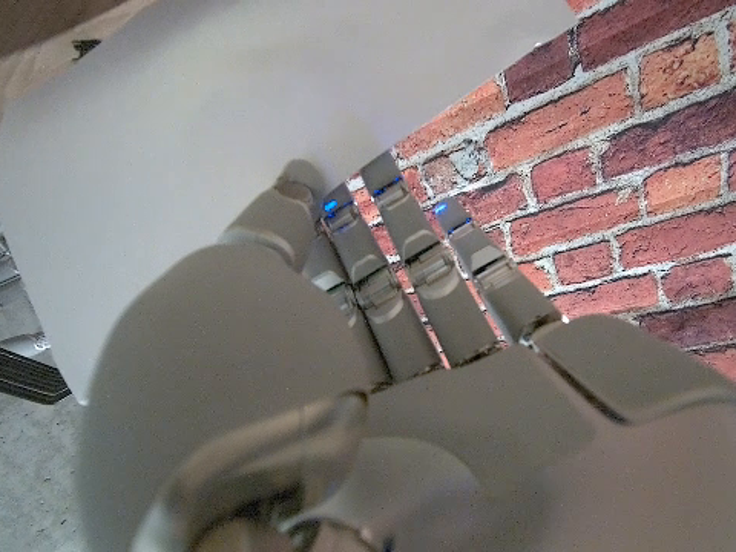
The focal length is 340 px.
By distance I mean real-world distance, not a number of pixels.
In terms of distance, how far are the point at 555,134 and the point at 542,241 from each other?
0.150 metres

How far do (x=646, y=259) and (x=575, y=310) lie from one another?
12.2 centimetres

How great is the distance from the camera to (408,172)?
568 millimetres

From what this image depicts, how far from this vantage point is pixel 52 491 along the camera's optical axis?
0.765 metres

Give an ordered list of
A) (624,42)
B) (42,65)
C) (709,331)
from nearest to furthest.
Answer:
(42,65)
(624,42)
(709,331)

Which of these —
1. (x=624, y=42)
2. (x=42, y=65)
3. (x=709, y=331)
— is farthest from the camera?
(x=709, y=331)

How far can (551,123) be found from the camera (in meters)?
0.486

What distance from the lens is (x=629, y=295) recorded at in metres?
0.525

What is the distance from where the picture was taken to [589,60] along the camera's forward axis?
0.452 meters

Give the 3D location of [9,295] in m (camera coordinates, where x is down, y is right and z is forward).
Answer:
(0.019, -0.379, 0.386)

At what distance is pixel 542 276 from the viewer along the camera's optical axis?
0.563 metres

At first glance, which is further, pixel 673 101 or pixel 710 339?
pixel 710 339

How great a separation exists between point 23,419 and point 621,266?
46.55 inches

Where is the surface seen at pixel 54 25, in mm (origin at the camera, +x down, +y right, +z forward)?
(-151, -206, 242)

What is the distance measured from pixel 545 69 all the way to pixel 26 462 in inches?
46.00

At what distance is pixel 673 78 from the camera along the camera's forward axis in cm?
43.3

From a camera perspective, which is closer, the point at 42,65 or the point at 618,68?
the point at 42,65

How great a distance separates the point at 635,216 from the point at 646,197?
0.029 meters

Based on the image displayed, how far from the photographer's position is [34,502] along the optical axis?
738mm

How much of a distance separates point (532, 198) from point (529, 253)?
85 millimetres

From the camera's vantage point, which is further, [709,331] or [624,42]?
[709,331]

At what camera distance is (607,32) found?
17.21 inches

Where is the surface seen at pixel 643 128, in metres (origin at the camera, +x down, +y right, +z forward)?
(-0.190, 0.386, 0.459)
